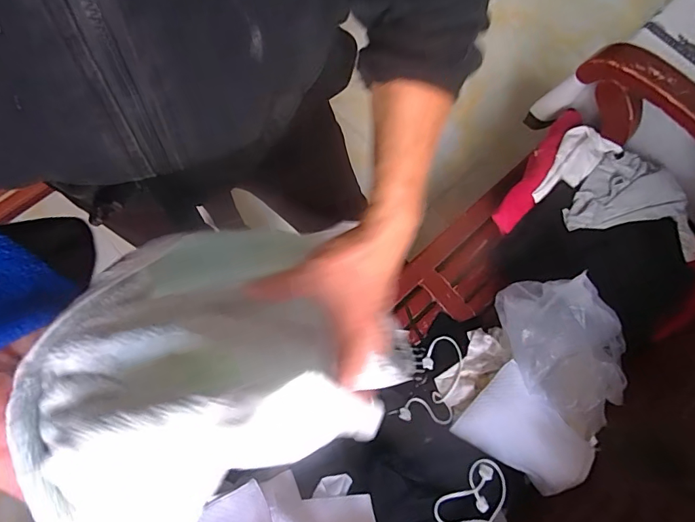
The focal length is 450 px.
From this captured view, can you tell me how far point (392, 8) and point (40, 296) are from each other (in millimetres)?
298

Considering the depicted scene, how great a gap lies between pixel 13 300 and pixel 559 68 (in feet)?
5.52

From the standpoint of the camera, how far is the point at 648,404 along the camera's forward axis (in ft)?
3.18

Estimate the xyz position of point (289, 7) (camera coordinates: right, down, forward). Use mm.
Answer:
(-29, -125, 221)

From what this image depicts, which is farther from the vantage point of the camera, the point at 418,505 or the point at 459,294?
the point at 459,294

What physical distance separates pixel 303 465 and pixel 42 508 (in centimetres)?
61.6

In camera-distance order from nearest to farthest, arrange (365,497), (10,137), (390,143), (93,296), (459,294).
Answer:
1. (10,137)
2. (93,296)
3. (390,143)
4. (365,497)
5. (459,294)

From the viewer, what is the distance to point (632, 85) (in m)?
0.87

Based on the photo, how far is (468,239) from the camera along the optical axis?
1018mm

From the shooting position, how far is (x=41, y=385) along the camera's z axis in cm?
22.1

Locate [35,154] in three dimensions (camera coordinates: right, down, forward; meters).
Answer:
(-0.162, -0.055, 0.232)

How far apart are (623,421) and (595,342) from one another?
0.35 meters

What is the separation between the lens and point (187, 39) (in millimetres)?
210

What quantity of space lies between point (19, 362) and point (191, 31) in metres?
0.19

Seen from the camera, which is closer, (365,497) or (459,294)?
(365,497)

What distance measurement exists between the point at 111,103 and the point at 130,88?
1.3cm

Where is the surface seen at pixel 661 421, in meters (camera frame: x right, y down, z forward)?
(0.669, 0.342, 0.952)

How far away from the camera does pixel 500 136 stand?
1.61 meters

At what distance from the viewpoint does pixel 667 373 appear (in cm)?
96.0

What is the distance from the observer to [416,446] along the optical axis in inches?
31.48

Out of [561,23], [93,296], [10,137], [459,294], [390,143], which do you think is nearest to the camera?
[10,137]

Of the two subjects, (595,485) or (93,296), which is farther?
(595,485)

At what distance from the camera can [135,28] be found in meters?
0.19
